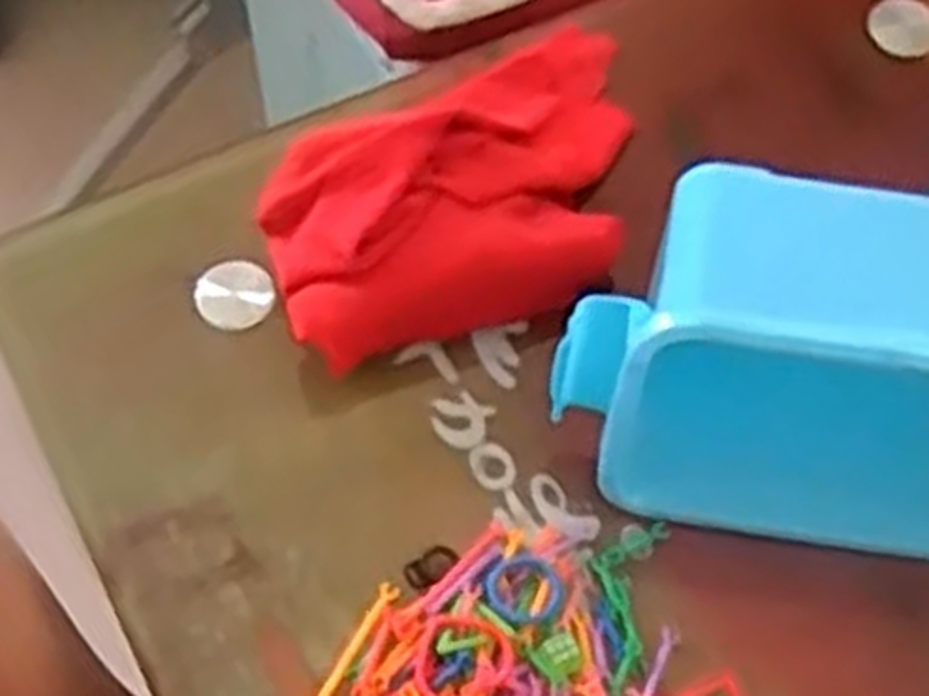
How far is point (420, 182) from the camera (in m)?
0.58
